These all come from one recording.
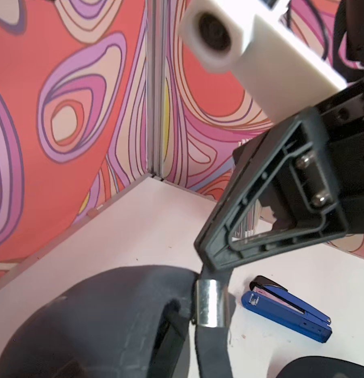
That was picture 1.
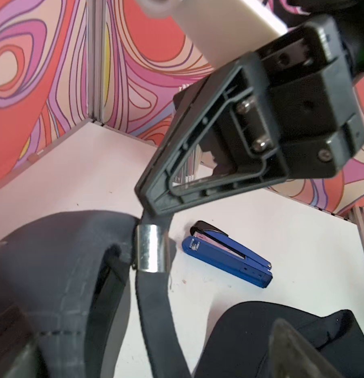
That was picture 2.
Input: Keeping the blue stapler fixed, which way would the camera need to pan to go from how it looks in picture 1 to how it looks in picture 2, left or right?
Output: right
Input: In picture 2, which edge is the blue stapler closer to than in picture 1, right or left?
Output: left
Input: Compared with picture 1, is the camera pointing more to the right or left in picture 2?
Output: right
